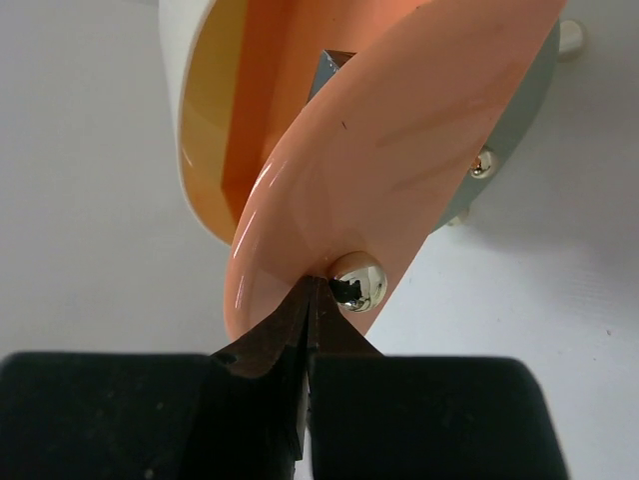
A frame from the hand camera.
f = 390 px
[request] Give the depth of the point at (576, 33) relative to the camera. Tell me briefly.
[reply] Around 26.0 centimetres.
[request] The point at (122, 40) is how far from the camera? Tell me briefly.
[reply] Depth: 60.2 centimetres.
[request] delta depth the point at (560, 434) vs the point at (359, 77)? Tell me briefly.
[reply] Roughly 18.2 centimetres farther from the camera.
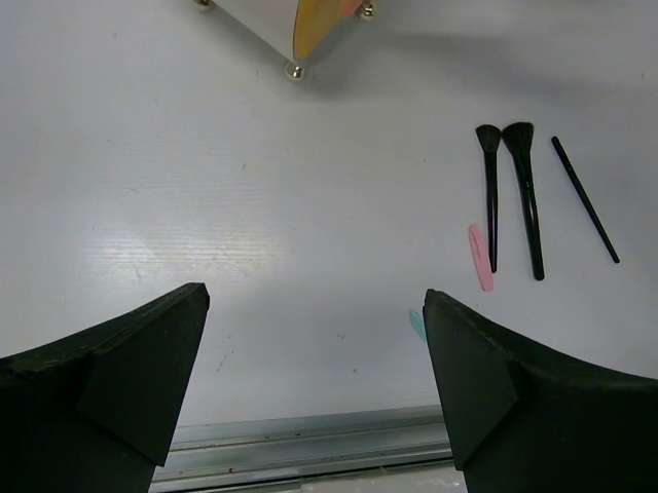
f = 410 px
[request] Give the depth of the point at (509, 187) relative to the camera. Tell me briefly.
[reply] Around 48.4 centimetres.
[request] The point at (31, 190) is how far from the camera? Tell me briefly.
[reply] Depth: 40.1 centimetres.
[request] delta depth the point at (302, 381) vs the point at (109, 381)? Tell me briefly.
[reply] Roughly 34.4 centimetres farther from the camera.
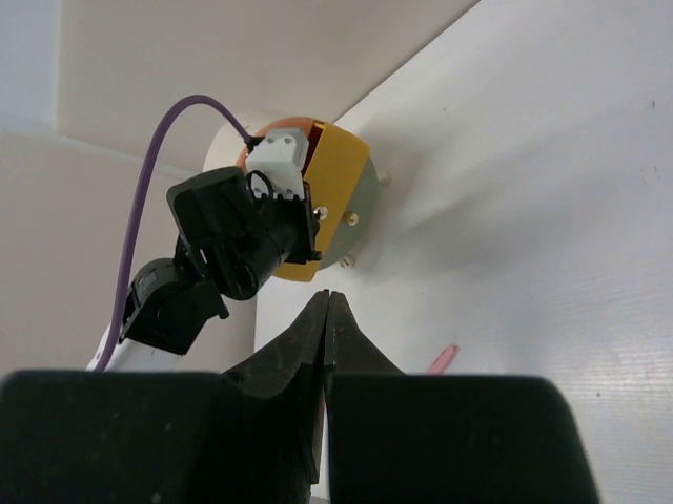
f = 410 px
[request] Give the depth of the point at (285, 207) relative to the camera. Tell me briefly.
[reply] Around 45.0 centimetres.
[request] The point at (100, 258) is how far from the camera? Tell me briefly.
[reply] Depth: 85.1 centimetres.
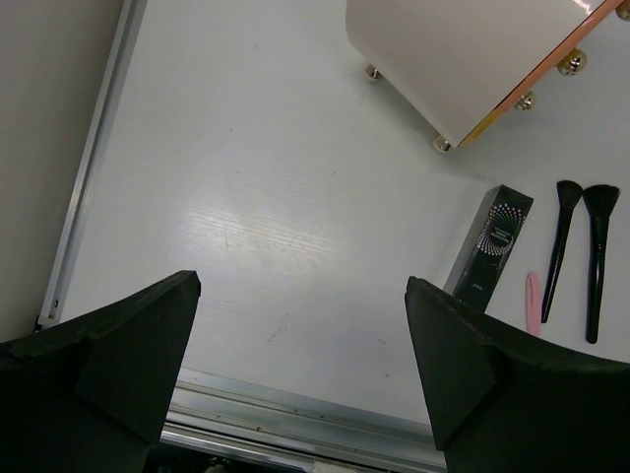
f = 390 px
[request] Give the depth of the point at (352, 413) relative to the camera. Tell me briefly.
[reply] Around 45.7 centimetres.
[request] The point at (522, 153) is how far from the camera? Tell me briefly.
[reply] Depth: 47.8 centimetres.
